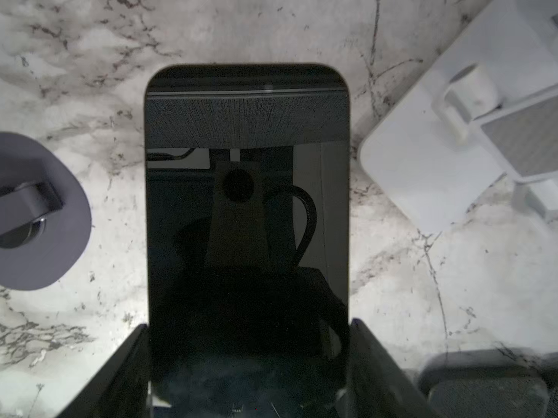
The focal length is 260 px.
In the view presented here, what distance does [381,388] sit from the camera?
7.7 centimetres

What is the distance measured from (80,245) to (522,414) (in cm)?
28.8

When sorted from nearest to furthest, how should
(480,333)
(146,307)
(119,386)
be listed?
(119,386) < (146,307) < (480,333)

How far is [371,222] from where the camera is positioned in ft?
0.524

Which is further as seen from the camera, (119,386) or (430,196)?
(430,196)

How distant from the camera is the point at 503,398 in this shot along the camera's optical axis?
0.190 metres

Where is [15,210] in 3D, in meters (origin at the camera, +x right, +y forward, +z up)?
(-0.131, 0.107, -0.001)

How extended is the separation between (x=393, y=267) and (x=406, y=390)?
0.341ft

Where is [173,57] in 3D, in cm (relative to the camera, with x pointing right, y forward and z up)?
(-5.5, 12.1, 7.4)

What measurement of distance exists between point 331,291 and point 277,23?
0.398 feet

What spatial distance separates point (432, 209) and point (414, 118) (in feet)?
0.159

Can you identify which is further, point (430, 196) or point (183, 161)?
point (430, 196)

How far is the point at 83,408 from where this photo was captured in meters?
0.056

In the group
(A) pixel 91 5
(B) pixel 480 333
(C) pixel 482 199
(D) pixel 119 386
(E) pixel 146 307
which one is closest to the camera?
(D) pixel 119 386

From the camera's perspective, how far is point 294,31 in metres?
0.129

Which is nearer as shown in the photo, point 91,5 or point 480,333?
point 91,5

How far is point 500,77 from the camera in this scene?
0.474 ft

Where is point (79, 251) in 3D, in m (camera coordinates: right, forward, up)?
(-0.116, 0.133, -0.023)

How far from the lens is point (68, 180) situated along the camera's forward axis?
0.125 metres

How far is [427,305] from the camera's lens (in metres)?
0.178

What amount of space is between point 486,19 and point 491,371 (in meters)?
0.190

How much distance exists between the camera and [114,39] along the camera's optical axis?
4.50 inches

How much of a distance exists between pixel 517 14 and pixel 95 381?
0.224m
